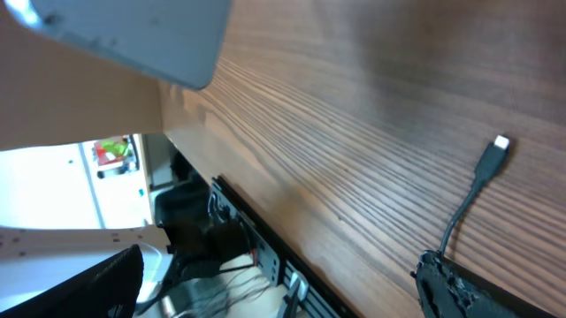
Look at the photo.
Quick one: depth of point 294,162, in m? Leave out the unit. 0.373
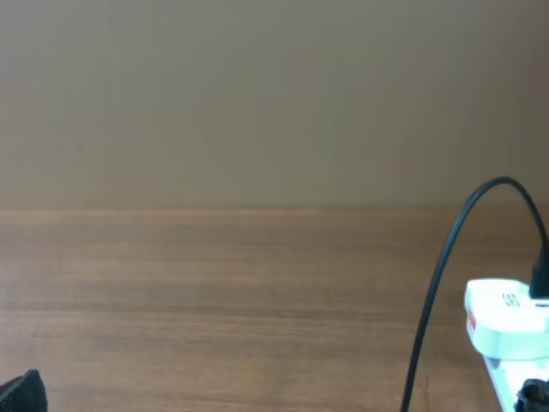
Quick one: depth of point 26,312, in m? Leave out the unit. 0.455
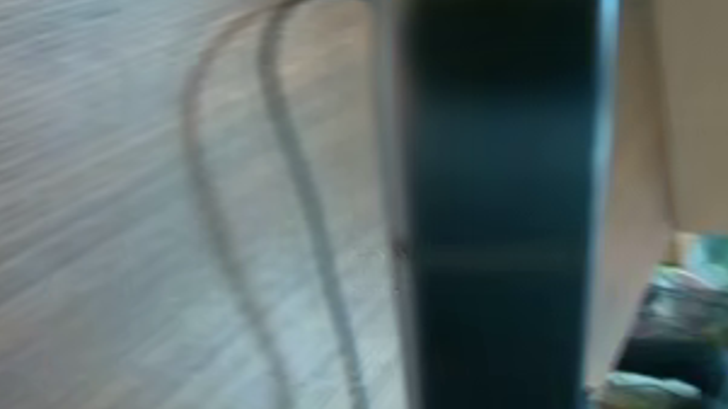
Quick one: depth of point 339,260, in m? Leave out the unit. 0.376
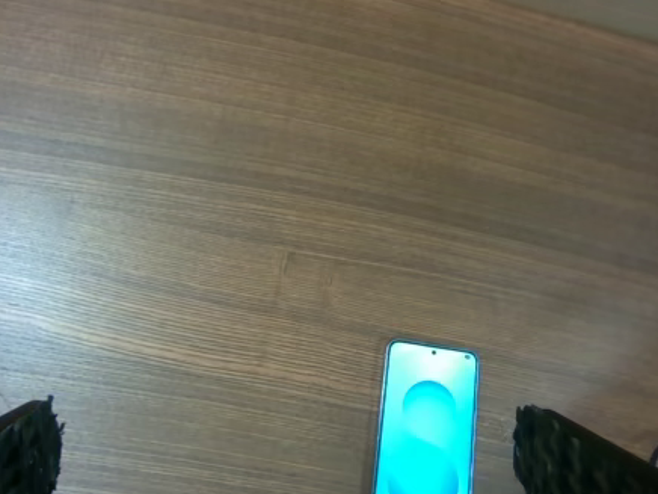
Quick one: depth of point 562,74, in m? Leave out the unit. 0.470
